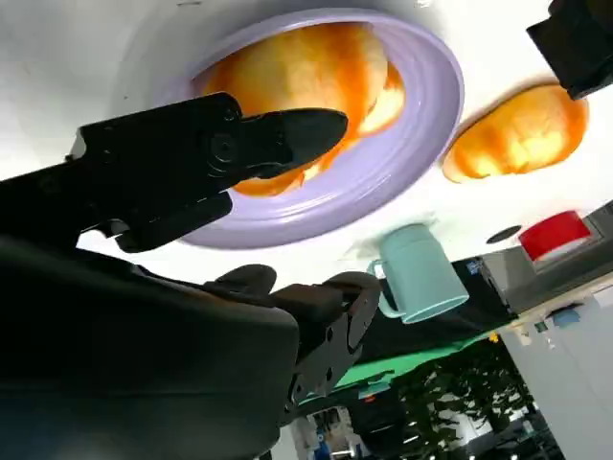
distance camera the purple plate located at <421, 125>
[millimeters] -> roughly 246 millimeters
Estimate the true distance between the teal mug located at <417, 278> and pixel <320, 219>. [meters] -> roughly 0.157 meters
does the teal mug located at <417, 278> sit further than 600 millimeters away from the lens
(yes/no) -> no
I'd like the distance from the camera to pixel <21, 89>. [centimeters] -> roughly 15.5 centimeters
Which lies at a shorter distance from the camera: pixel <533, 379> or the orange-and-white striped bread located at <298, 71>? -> the orange-and-white striped bread located at <298, 71>
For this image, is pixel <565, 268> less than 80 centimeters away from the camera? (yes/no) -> no
